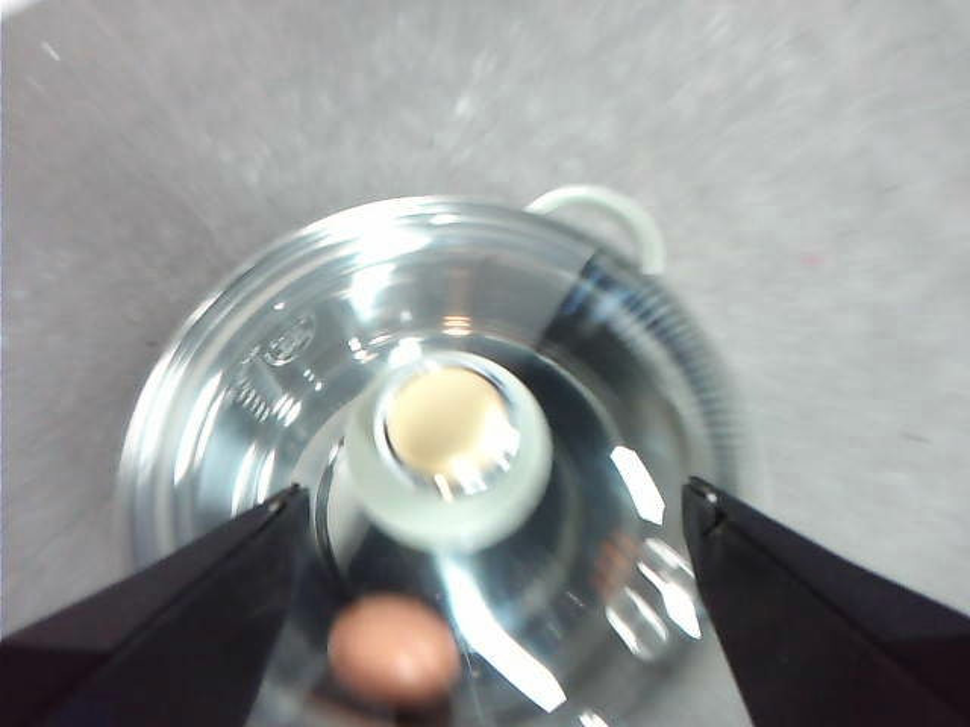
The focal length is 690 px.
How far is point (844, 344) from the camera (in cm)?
44.8
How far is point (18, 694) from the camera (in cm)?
6.2
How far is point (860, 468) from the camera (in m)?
0.42
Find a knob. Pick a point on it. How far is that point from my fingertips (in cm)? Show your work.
Where the fingertips would meet: at (496, 503), depth: about 13.3 cm
Knob: at (450, 452), depth: about 21.5 cm
Forward = object depth - fingertip depth = 21.5 - 13.3 = 8.2 cm
Right of the fingertips: about -1.4 cm
Down from the fingertips: about 0.1 cm
Straight-line distance = sqrt(forward^2 + right^2 + down^2) = sqrt(8.2^2 + (-1.4)^2 + 0.1^2) = 8.3 cm
